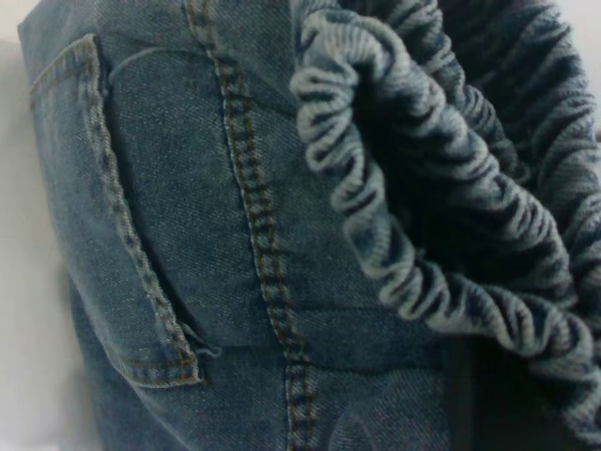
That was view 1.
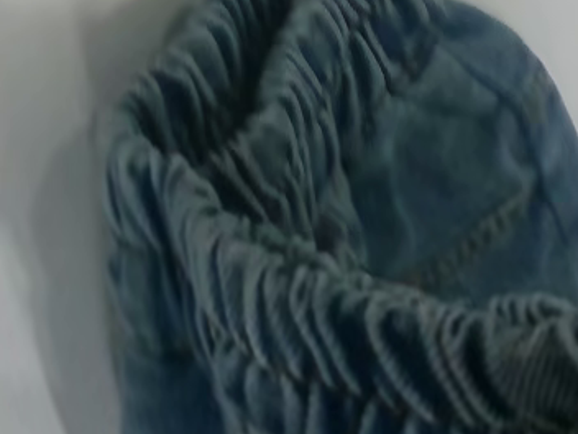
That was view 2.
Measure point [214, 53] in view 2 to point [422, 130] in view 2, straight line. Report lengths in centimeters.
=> About 7.0 centimetres.
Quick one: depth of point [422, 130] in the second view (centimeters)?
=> Maybe 28.2 centimetres.
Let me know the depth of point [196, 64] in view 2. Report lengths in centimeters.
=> Roughly 23.9 centimetres.
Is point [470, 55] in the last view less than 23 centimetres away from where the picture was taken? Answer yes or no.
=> no
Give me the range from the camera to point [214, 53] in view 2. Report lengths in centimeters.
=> Depth: 24.0 centimetres.
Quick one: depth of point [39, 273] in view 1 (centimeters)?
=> Its depth is about 29.9 centimetres.
